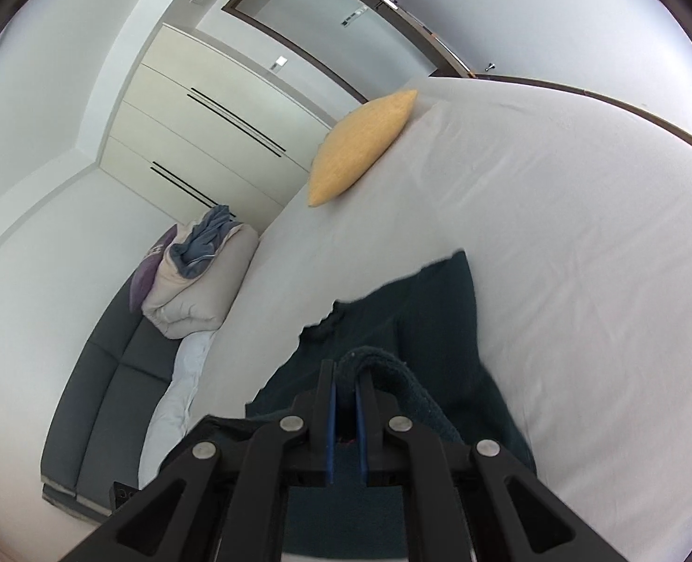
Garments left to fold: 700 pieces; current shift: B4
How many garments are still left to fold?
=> There are 700 pieces left to fold.
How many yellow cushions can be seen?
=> One
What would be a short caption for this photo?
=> Gripper handling clothing in a bedroom
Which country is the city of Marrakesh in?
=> Marrakesh is in Morocco.
Let me know the depth of the yellow cushion at (361, 143). (in centimetres) Return JSON.
=> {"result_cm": 71.1}
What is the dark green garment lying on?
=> A white bed sheet
